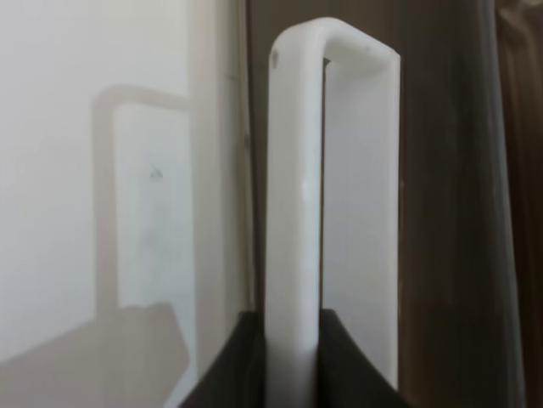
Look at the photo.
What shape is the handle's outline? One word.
Rectangular
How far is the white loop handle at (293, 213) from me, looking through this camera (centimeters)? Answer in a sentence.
The white loop handle at (293, 213) sits 9.8 cm from the camera.
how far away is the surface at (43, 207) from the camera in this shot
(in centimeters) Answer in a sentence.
The surface at (43, 207) appears at a camera distance of 13.0 cm.
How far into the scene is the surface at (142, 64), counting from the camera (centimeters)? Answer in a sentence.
Seen from the camera, the surface at (142, 64) lies at a depth of 15.1 cm.
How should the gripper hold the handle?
Close the fingers around the upright bar.
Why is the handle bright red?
The handle isn't red; it is white.
